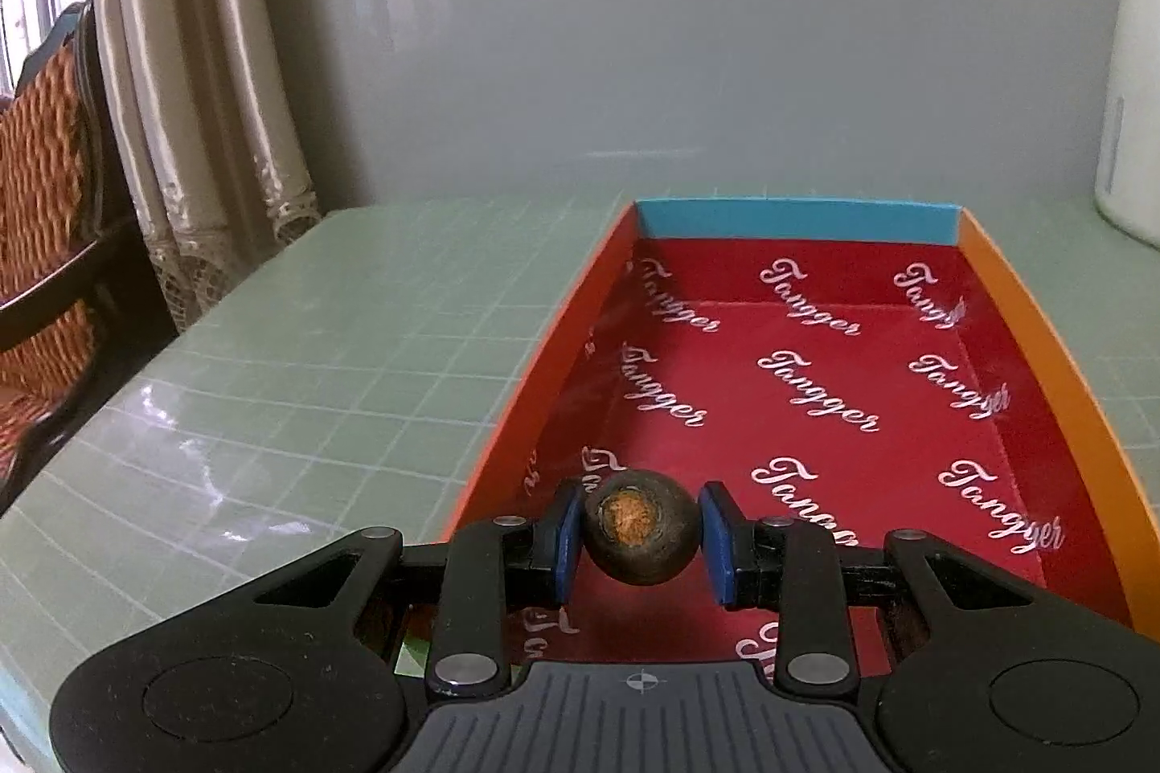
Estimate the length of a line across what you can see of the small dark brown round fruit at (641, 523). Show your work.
Physical size ≈ 2.6 cm
Edges: (641, 469), (641, 585)
Apparent size = 585 - 469 = 116 px
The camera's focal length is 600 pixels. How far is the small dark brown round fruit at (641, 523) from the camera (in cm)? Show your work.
Depth = focal length * physical size / apparent size = 600 * 2.6 / 116 = 13.4 cm
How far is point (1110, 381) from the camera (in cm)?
21.5
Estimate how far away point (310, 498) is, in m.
0.205
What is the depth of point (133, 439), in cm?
24.1
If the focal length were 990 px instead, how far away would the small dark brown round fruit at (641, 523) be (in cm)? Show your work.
Depth = focal length * physical size / apparent size = 990 * 2.6 / 116 = 22.2 cm
